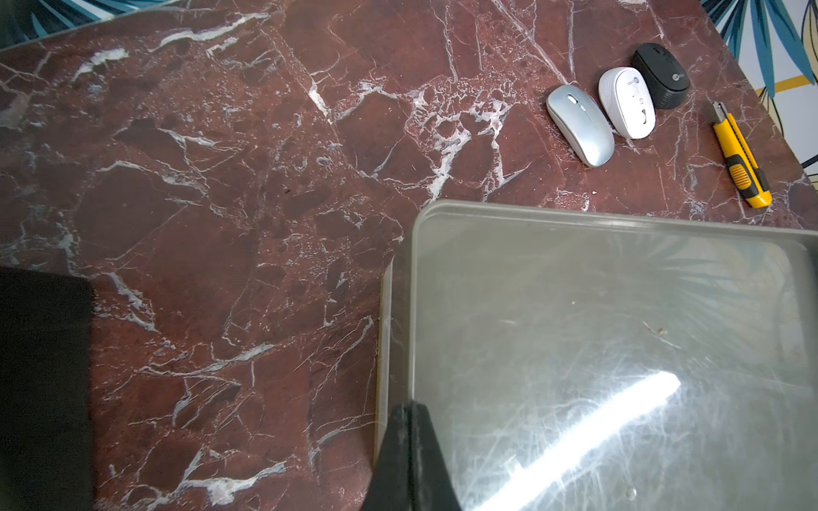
Compared to 5.7 in, is the silver mouse @ (577, 116) wider? Answer: No.
How long is the silver mouse @ (577, 116) in reality? Reply in plain English. Answer: Judging from the image, the silver mouse @ (577, 116) is about 4.4 in long.
Find the depth of the yellow-black utility knife. Reply in plain English. Answer: Seen from the camera, the yellow-black utility knife lies at a depth of 16.3 in.
Let me know the length of the white mouse @ (623, 89). Reply in plain English. Answer: The true length of the white mouse @ (623, 89), not its pixel size, is 3.8 in.
